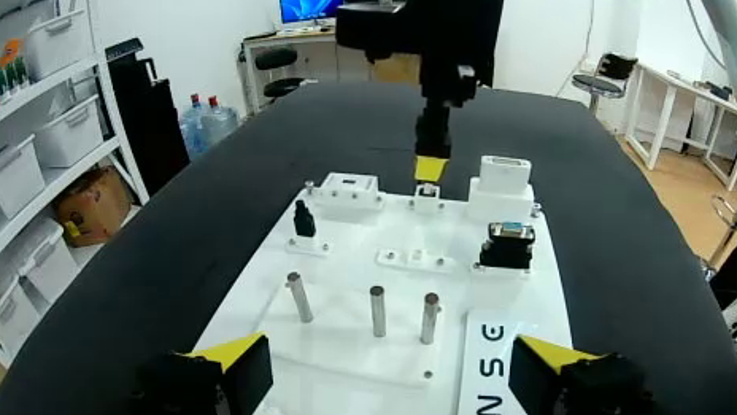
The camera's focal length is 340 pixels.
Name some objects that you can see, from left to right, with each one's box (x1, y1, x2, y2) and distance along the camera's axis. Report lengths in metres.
- white desk: [243, 27, 335, 114], 2.553 m
- black stool: [254, 46, 305, 100], 1.924 m
- metal peg: [287, 272, 313, 323], 0.190 m
- black connector: [294, 199, 316, 239], 0.262 m
- metal peg: [370, 286, 386, 337], 0.181 m
- metal peg: [421, 293, 440, 345], 0.179 m
- black stool: [572, 52, 637, 114], 1.644 m

